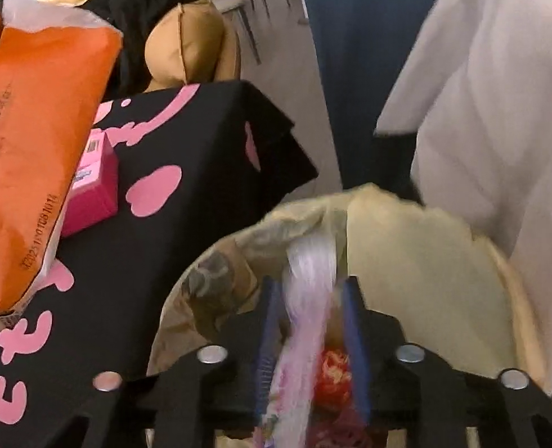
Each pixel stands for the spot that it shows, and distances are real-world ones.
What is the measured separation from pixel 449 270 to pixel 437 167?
9.6cm

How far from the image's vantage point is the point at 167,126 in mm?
430

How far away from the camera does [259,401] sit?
0.230ft

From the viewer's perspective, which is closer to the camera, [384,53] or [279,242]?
[279,242]

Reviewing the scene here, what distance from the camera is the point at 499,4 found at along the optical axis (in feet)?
0.459

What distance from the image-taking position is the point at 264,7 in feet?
10.236

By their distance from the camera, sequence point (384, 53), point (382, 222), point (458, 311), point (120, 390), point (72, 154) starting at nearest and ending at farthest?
point (120, 390) < point (72, 154) < point (458, 311) < point (382, 222) < point (384, 53)

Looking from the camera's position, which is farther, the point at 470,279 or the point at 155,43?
the point at 155,43

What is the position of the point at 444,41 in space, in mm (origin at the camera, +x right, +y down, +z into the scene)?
(164, -179, 278)

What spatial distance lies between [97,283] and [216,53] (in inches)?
18.04

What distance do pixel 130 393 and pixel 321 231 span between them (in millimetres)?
182

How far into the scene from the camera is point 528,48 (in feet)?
0.378

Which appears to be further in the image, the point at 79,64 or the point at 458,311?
the point at 458,311

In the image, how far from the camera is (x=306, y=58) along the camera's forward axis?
1.940 meters

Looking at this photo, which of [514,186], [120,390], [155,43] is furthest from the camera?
[155,43]

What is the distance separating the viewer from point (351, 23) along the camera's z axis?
323mm

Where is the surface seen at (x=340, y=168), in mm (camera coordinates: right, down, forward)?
(90, -77, 476)

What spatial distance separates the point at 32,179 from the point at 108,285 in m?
0.174

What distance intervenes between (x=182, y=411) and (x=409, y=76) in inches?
14.71

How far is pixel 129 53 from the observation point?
0.564 metres

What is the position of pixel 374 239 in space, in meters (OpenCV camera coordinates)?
(0.058, 0.010, 0.198)

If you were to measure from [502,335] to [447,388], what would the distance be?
0.102 meters

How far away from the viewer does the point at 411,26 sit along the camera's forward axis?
12.04 inches
